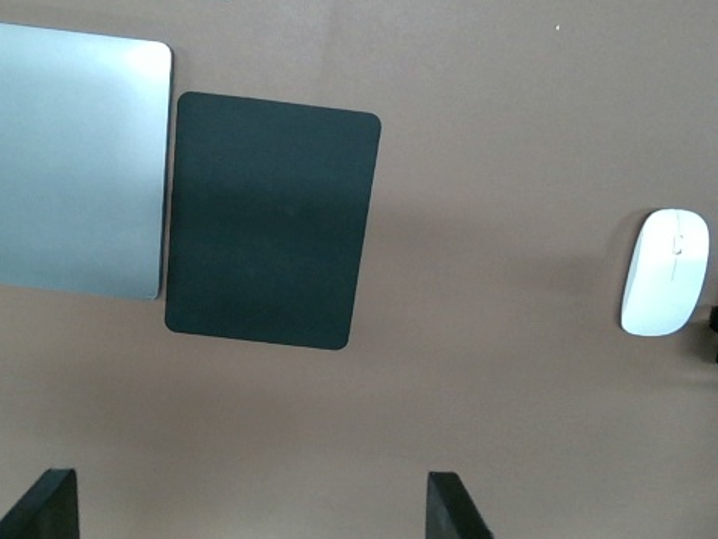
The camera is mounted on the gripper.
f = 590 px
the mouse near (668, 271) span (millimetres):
110
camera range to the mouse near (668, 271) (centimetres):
48
